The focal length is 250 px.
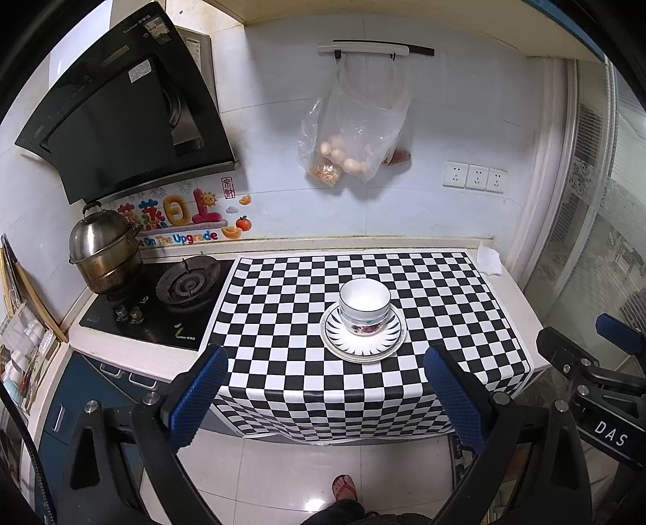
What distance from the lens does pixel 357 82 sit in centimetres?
51.8

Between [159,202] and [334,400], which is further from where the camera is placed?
[159,202]

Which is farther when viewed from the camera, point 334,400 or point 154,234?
point 154,234

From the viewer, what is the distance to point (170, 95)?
16.34 inches

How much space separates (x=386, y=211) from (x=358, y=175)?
0.649 ft

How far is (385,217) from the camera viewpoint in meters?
0.817

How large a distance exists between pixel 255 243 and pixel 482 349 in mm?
817

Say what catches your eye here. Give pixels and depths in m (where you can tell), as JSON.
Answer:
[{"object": "black range hood", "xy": [121, 113]}, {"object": "checkered cloth", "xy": [444, 307], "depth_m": 0.640}, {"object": "crumpled tissue", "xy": [491, 258], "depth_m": 0.742}, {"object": "steel steamer pot", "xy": [101, 254]}, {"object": "gas stove", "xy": [174, 299], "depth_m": 0.685}]

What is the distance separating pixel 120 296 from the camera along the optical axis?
26.50 inches

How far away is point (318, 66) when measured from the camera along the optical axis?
0.505 metres

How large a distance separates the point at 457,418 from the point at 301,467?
3.891 feet

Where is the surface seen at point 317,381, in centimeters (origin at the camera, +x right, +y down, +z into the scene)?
(-1.5, 23.5, 49.8)

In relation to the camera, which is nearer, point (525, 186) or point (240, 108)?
point (240, 108)

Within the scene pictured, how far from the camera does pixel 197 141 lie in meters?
0.571

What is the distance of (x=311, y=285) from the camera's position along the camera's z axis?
2.436 ft

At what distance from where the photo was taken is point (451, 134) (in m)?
0.604

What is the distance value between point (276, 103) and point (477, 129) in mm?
627

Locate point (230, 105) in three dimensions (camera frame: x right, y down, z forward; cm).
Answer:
(-28.0, -50.0, 57.6)
